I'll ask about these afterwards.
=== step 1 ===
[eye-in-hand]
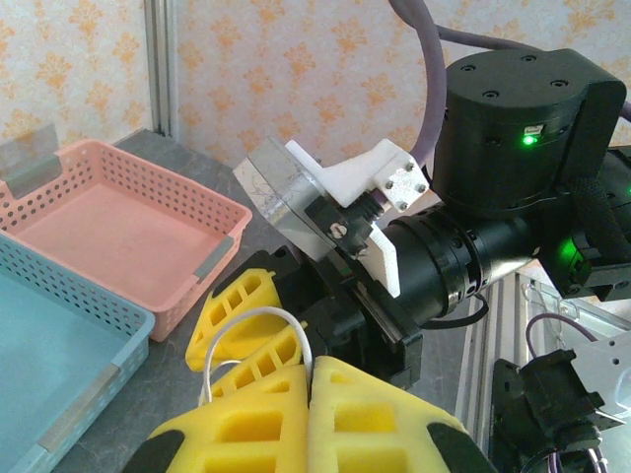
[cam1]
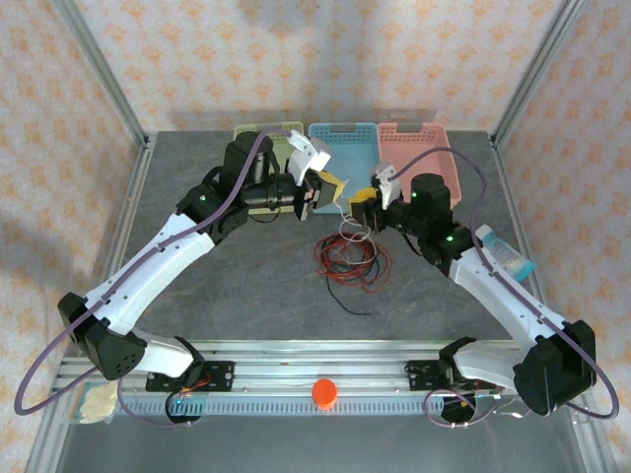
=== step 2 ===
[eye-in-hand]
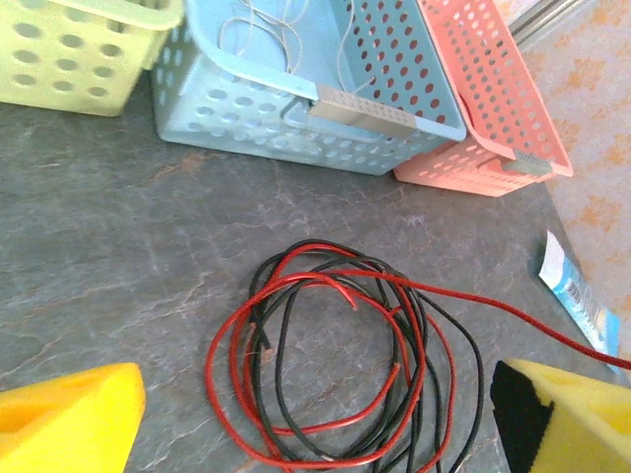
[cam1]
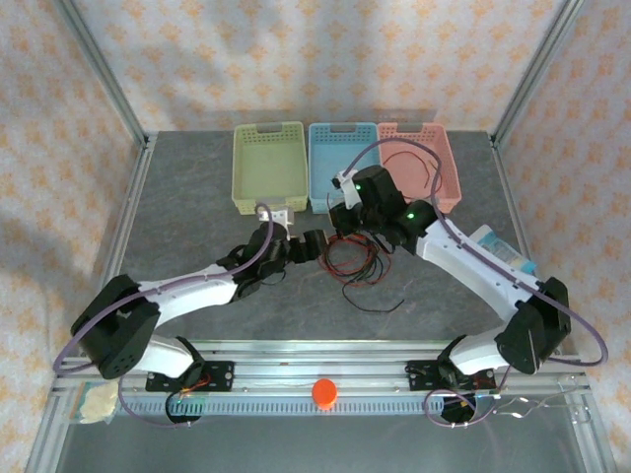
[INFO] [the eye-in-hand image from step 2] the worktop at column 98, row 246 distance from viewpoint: 188 mm
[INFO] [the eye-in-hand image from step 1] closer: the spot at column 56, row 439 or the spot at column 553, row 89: the spot at column 553, row 89
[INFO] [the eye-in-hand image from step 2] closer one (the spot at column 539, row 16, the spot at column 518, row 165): the spot at column 518, row 165
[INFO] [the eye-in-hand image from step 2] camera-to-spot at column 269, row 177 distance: 268 mm
